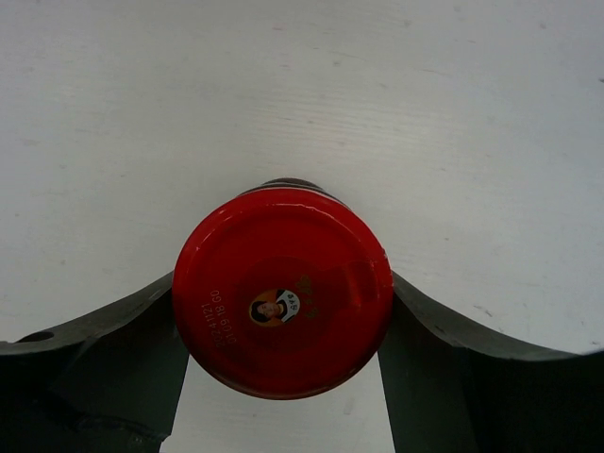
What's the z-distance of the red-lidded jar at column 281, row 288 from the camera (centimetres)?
Roughly 10.9 cm.
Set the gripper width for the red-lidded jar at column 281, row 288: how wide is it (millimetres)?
My estimate is 65 mm.
